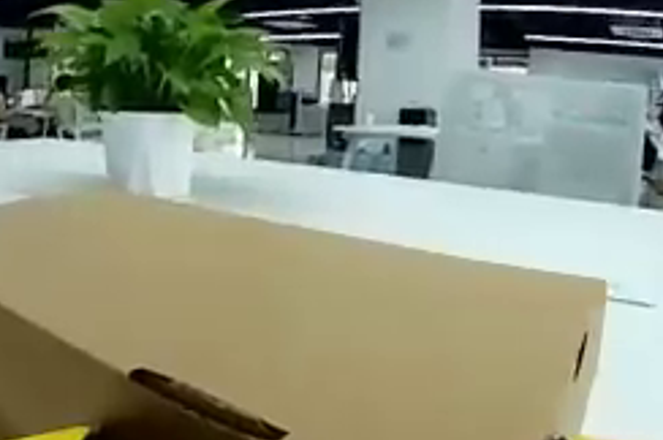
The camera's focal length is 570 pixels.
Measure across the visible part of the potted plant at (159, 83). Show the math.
Physical size ≈ 27.2 cm
Endpoints: (96, 110), (262, 41)
Apparent size = sqrt((262 - 96)^2 + (110 - 41)^2) = 180 px
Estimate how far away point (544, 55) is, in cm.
543.3
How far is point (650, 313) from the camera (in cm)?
41.8
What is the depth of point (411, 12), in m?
5.27
